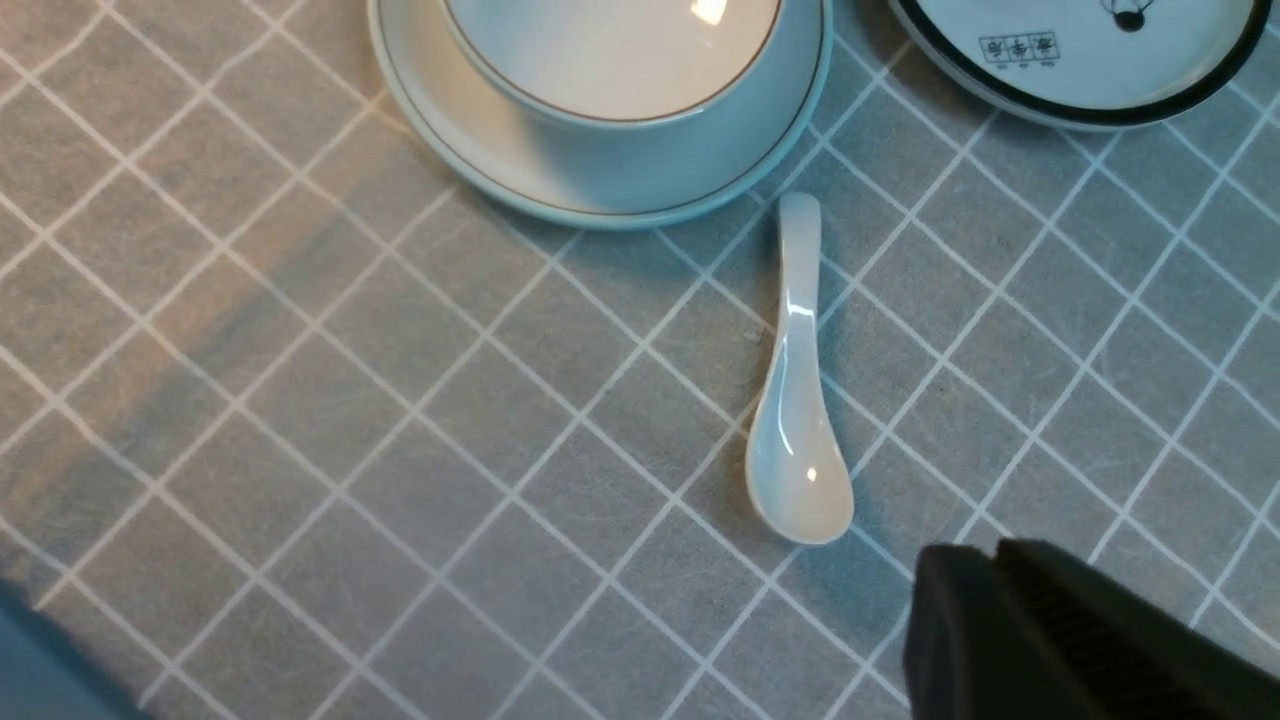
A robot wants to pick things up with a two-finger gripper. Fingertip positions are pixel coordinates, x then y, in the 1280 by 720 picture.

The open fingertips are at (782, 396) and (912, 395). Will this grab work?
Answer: No

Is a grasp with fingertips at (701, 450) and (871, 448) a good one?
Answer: Yes

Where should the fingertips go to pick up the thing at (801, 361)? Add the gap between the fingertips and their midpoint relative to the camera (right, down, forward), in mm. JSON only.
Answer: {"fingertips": [[736, 358], [843, 370]], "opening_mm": 44, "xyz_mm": [52, -5, 359]}

